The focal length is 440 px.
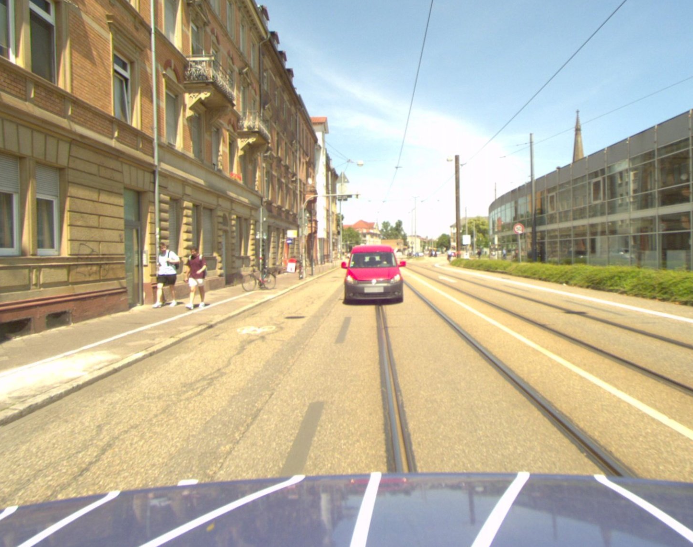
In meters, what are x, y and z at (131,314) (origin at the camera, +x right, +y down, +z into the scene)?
(-5.73, 1.08, 12.29)

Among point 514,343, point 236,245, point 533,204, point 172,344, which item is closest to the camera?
point 514,343

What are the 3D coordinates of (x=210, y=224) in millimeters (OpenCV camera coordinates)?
(-5607, -2078, 18648)

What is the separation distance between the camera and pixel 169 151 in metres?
14.3

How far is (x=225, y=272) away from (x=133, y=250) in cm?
756

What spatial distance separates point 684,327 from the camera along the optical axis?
27.8 ft

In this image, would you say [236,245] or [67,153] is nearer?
[67,153]

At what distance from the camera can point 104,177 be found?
11077mm

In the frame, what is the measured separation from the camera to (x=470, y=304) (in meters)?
12.8

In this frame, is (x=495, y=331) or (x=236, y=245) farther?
(x=236, y=245)

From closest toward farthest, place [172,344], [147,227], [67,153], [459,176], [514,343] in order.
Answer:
[514,343], [172,344], [67,153], [147,227], [459,176]

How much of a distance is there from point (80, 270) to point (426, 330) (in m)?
7.81

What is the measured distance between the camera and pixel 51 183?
9.59m

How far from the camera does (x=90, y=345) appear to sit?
8.66 meters

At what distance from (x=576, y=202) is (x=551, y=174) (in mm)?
4389

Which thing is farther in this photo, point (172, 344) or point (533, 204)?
point (533, 204)

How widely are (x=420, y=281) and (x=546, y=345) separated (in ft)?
51.5

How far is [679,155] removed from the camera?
1749 cm

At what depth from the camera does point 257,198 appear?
25159 millimetres

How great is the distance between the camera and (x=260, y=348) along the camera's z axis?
8.06 meters

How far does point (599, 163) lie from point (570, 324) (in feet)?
63.4

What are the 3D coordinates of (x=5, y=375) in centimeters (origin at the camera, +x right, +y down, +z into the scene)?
(-485, 144, 670)

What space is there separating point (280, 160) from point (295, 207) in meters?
7.21
